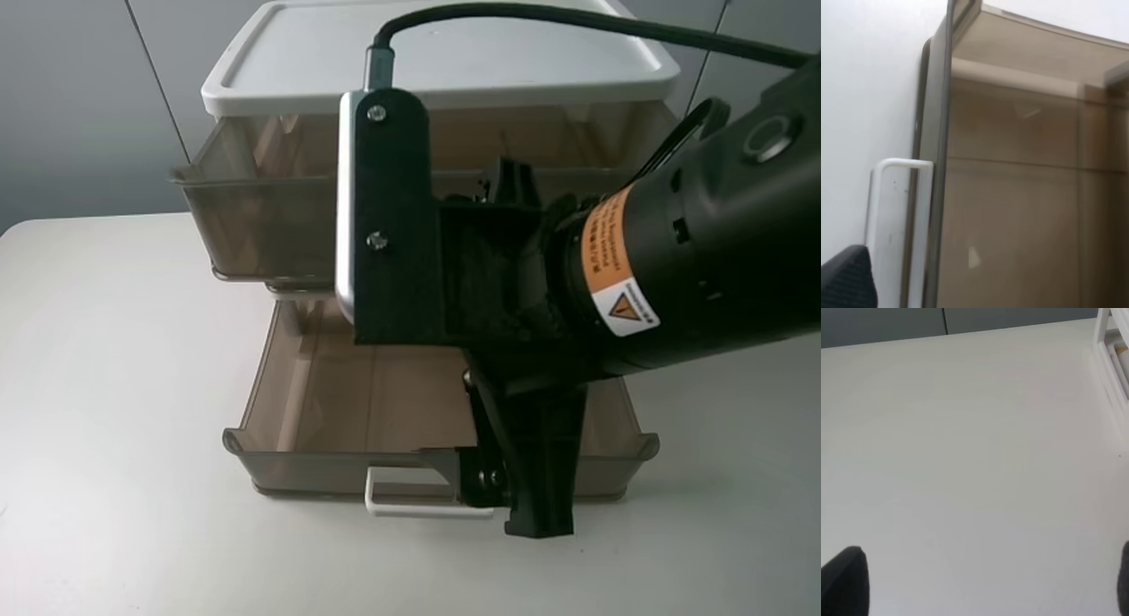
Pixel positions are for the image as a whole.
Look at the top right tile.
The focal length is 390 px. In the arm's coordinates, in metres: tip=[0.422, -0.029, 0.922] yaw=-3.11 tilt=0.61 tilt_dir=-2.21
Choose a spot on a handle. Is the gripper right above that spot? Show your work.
Handle: pixel (891, 211)
Going straight down, the gripper lands at: (934, 223)
Gap right in the picture ≈ -0.014 m
Gap up in the picture ≈ 0.003 m
Picture right, in the arm's axes = (cos(yaw), sin(yaw)) = (cos(-3.11), sin(-3.11)) = (-1.000, -0.032)
Picture up, in the arm's axes = (-sin(yaw), cos(yaw)) = (0.032, -1.000)
Move = gap right × picture right + gap up × picture up = -0.014 × (-1.000, -0.032) + 0.003 × (0.032, -1.000) = (0.014, -0.003) m
New position = tip + move = (0.422, -0.029) + (0.014, -0.003) = (0.436, -0.032) m
Length of the move = √(0.014² + (-0.003)²) = 0.014 m
Lined up (within 0.02 m)? 0.014 < 0.02, so yes
